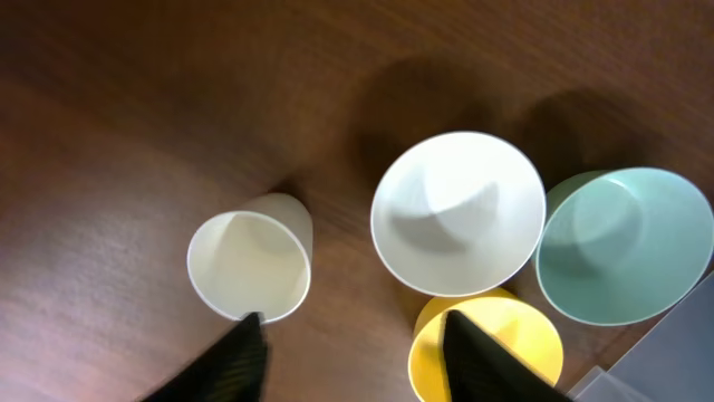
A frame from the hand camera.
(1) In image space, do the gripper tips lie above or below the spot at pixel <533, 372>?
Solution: above
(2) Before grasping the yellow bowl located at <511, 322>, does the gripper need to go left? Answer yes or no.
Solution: no
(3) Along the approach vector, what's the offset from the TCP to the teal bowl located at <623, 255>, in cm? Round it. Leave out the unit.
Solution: 18
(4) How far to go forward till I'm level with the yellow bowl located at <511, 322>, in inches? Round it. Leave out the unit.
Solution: 7
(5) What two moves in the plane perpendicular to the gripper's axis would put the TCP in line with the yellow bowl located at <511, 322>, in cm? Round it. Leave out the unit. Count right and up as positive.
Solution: 13, -16
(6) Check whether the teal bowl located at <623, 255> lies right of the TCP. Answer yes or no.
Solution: yes
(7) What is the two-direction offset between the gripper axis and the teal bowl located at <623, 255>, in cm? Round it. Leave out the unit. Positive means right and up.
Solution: 22, -10
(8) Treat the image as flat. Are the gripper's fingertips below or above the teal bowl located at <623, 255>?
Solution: below
